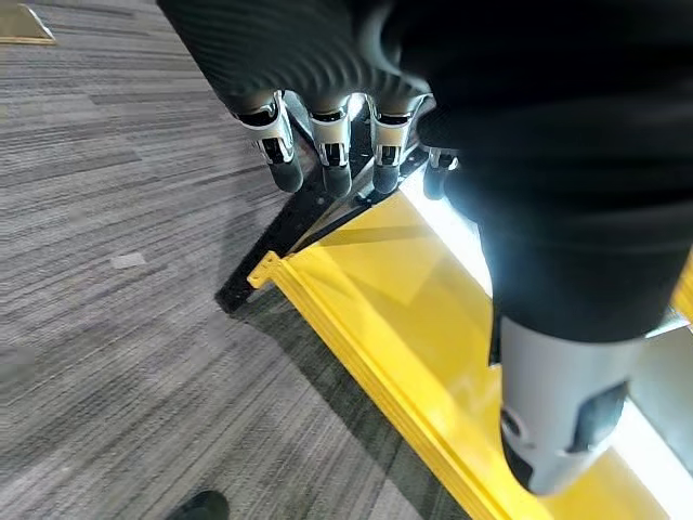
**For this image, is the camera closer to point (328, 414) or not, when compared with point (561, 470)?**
Nope

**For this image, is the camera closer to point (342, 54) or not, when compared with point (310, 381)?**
Yep

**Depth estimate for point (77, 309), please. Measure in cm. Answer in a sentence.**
From the lens, point (77, 309) is about 48.0cm away.

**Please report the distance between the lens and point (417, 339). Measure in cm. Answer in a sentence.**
Seen from the camera, point (417, 339) lies at a depth of 54.9cm.

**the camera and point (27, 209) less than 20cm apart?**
Nope

